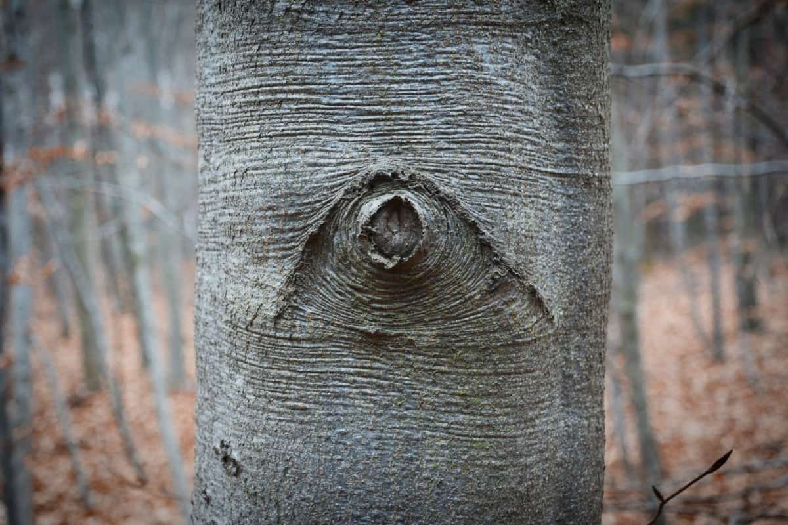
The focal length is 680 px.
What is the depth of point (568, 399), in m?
0.437
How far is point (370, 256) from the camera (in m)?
0.406
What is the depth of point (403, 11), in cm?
40.7
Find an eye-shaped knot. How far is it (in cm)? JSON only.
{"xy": [409, 270], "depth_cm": 40.6}
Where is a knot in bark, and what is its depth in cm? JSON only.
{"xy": [391, 230], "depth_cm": 40.8}
